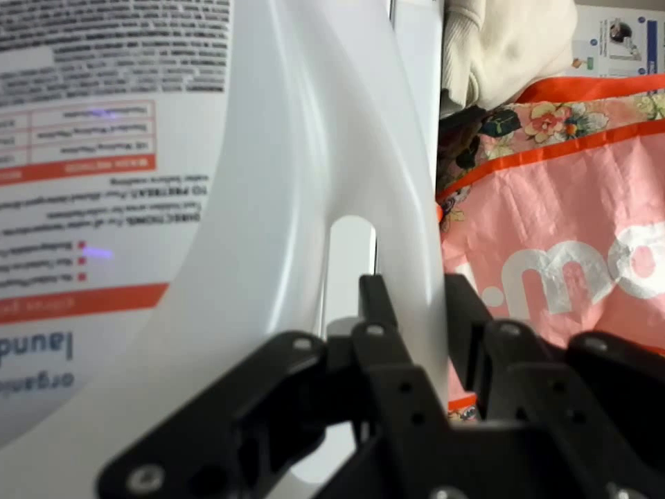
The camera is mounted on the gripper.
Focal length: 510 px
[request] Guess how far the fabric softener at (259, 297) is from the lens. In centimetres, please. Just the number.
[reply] 12.9
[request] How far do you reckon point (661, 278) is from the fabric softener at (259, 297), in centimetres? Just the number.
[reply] 35.3
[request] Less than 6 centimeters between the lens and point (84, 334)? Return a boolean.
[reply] False
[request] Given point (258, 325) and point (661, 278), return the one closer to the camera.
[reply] point (258, 325)
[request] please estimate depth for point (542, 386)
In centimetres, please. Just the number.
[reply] 9.9
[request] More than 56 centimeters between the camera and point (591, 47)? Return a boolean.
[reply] True
